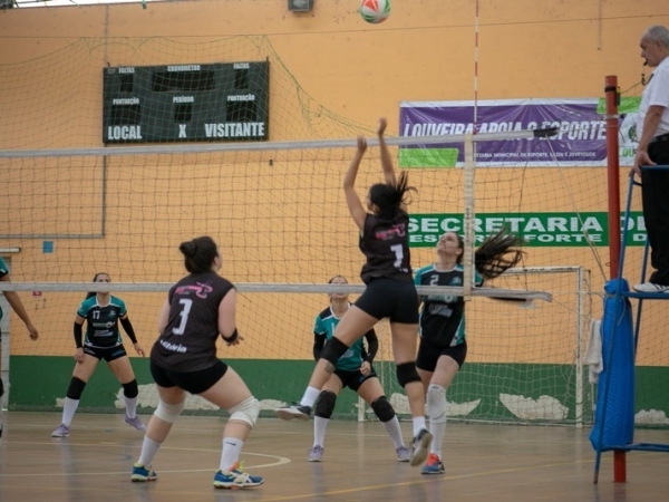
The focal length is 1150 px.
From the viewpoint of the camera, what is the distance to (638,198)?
1822 cm

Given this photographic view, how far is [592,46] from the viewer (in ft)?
61.2

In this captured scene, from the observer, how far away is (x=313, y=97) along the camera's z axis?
65.2 ft

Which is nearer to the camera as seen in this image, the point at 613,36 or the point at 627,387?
the point at 627,387

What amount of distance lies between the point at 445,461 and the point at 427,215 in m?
8.10

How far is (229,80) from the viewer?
20.0m

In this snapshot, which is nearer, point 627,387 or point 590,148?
point 627,387

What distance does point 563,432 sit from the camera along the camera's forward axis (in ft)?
56.6

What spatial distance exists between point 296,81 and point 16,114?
529 centimetres

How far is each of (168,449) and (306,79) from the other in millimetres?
8569

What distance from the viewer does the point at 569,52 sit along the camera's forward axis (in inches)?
739

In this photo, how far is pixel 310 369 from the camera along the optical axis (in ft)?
64.8

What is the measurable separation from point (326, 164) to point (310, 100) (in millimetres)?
1297

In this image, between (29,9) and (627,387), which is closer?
(627,387)

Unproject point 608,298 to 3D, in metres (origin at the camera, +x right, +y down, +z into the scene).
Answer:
(2.23, 0.39, 9.35)

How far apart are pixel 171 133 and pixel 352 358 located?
9.12 meters

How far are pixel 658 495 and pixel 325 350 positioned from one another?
9.09 ft

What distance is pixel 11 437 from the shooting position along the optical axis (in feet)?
48.0

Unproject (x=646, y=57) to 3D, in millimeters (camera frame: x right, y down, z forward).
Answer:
(2408, -1495, 8852)

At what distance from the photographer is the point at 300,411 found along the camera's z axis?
28.6 feet

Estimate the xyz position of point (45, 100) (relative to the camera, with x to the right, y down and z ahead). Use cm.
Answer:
(-529, -274, 2094)
